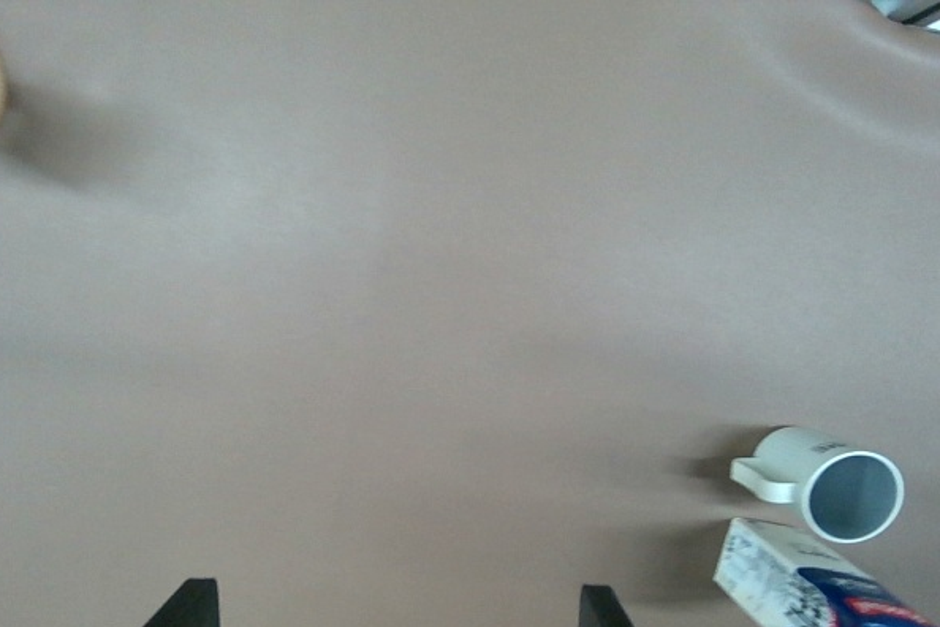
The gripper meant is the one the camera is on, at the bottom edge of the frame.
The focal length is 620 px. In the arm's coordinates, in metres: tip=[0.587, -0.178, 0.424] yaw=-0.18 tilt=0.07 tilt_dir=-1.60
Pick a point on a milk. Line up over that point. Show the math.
Milk: pixel (837, 608)
Going straight down, the gripper lands at: (423, 383)
Offset right in the picture ≈ 0.308 m
Offset up in the picture ≈ -0.153 m
Picture right, in the arm's axes = (cos(yaw), sin(yaw)) = (cos(-0.18), sin(-0.18)) = (0.984, -0.179)
Picture up, in the arm's axes = (-sin(yaw), cos(yaw)) = (0.179, 0.984)
Move = offset right * picture right + offset up * picture up = 0.308 * (0.984, -0.179) + (-0.153) * (0.179, 0.984) = (0.276, -0.206) m
New position = tip + move = (0.587, -0.178) + (0.276, -0.206) = (0.863, -0.384) m
Length of the move = sqrt(0.276^2 + (-0.206)^2) = 0.344 m
Lined up before moving (within 0.02 m)? 0.344 >= 0.02, so no
